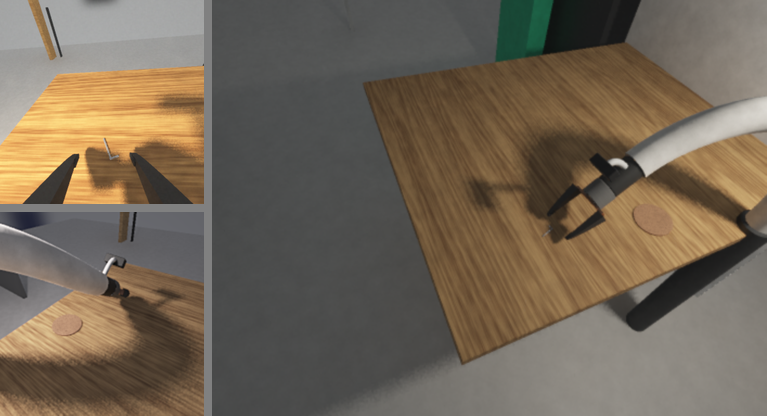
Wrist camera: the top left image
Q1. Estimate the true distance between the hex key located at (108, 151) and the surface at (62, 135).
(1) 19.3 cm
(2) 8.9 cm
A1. 2

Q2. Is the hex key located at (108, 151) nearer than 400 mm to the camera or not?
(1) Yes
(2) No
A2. 1

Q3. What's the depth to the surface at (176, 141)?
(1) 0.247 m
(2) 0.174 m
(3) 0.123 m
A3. 2

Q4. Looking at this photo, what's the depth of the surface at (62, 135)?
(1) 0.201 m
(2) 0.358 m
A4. 1

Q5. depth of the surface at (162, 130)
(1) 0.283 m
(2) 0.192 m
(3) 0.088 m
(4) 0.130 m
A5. 2

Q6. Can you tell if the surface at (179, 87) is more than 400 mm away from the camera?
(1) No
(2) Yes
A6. 1

